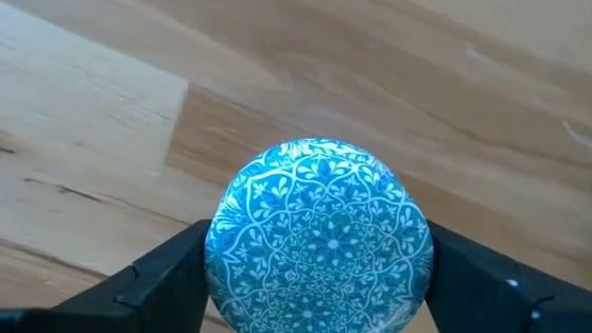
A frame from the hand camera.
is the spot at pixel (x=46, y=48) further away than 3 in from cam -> yes
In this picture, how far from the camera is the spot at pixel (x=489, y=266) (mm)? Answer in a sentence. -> The camera is separated from the spot at pixel (x=489, y=266) by 74 mm.
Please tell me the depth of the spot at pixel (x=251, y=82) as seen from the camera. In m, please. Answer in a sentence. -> The camera sees the spot at pixel (x=251, y=82) at a depth of 0.117 m.
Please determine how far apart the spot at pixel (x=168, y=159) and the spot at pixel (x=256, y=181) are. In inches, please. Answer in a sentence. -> Measured in 3D, the distance from the spot at pixel (x=168, y=159) to the spot at pixel (x=256, y=181) is 2.3 in.
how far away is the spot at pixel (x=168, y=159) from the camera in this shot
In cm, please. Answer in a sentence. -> Measured from the camera, the spot at pixel (x=168, y=159) is 12.7 cm away.
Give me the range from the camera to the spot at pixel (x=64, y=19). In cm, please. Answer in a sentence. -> From the viewpoint of this photo, the spot at pixel (x=64, y=19) is 11.5 cm away.
